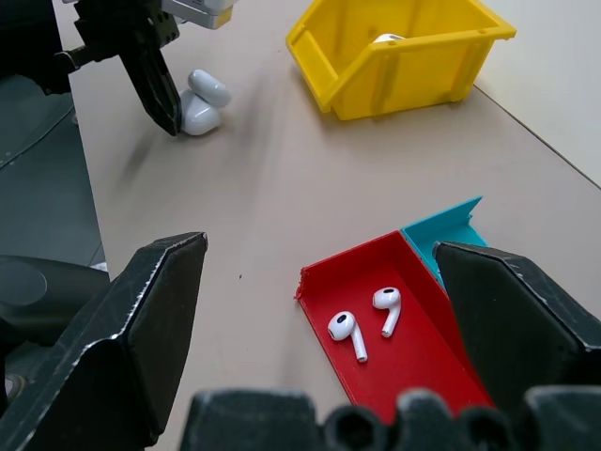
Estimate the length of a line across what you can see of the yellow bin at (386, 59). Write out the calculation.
Physical size ~ 17.1 cm
Edge pixels: (295, 59), (485, 59)
Size in the image = 485 - 295 = 190 px
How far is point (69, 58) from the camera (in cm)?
24.0
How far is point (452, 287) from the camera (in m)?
0.094
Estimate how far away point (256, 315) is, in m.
0.228
